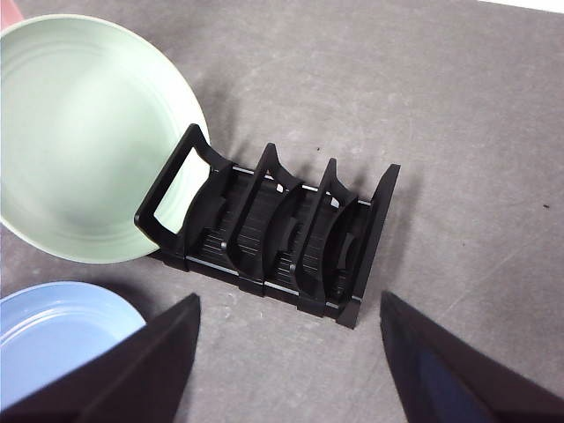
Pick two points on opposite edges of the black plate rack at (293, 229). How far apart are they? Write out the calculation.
Real size ≈ 18.3 cm
Edge pixels: (153, 183), (376, 247)
Size in the image = √((376 − 153)² + (247 − 183)²) = 232 px
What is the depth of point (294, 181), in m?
0.371
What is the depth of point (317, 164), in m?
0.418
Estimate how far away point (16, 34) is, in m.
0.280
